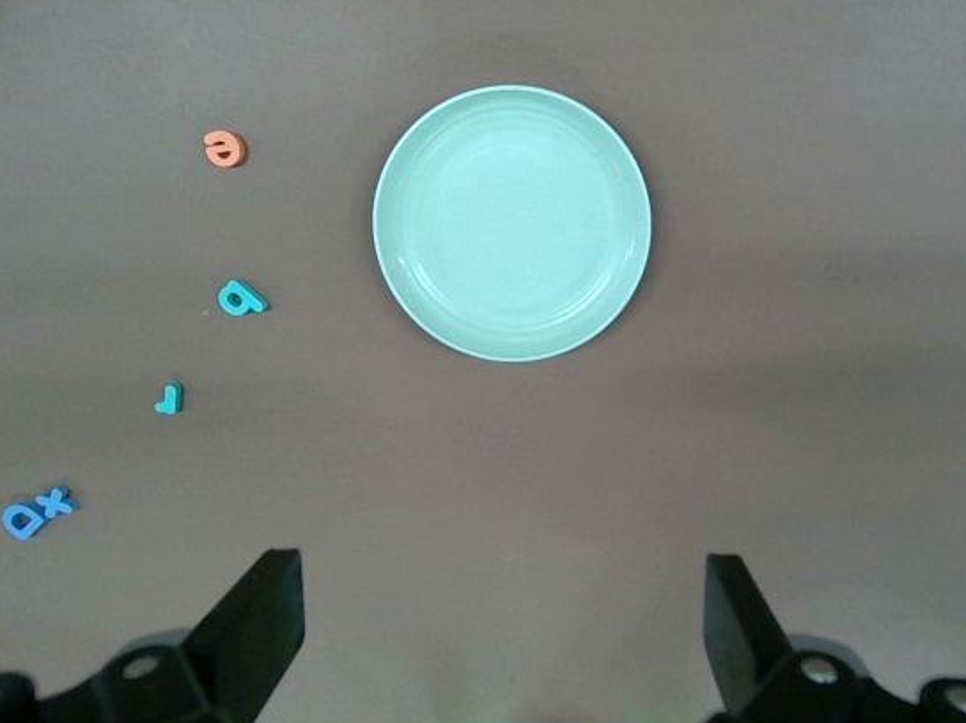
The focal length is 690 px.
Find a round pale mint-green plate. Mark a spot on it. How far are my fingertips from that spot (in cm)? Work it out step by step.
Where the fingertips would meet: pixel (510, 569), depth ≈ 16.4 cm
Round pale mint-green plate: pixel (513, 202), depth ≈ 50.2 cm
Forward = object depth - fingertip depth = 50.2 - 16.4 = 33.8 cm
Right of the fingertips ≈ -2.0 cm
Down from the fingertips ≈ -14.5 cm
Straight-line distance = √(forward² + right² + down²) = √(33.8² + (-2.0)² + (-14.5)²) = 36.8 cm
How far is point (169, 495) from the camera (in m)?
0.58
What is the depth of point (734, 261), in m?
0.52
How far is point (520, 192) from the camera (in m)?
0.50
